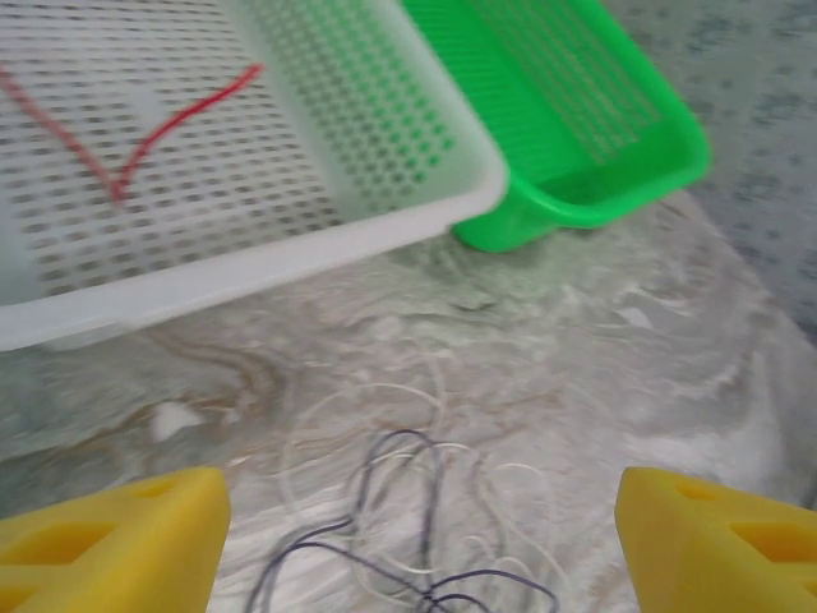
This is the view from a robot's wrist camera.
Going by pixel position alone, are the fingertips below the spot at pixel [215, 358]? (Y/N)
Y
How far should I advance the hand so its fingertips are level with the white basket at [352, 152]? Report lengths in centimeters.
27.8 centimeters
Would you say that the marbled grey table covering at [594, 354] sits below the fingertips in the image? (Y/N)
N
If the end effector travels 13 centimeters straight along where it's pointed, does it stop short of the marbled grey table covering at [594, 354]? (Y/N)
Y
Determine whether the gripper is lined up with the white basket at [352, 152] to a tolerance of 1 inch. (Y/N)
N
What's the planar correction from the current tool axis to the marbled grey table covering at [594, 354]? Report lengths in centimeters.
13.4 centimeters right and 12.8 centimeters down
